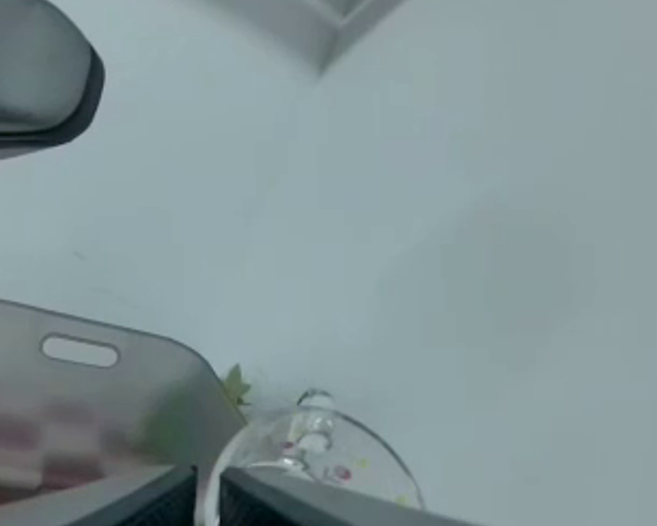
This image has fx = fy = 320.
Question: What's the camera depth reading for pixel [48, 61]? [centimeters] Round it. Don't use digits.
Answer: Four centimetres

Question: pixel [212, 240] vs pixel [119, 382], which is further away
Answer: Pixel [212, 240]

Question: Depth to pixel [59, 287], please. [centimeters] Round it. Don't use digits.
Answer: Fifty-two centimetres

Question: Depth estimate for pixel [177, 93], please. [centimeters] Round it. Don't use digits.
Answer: Sixty centimetres

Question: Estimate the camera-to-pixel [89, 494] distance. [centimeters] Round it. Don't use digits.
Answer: Five centimetres

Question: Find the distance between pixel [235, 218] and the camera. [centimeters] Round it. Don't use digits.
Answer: Seventy-seven centimetres

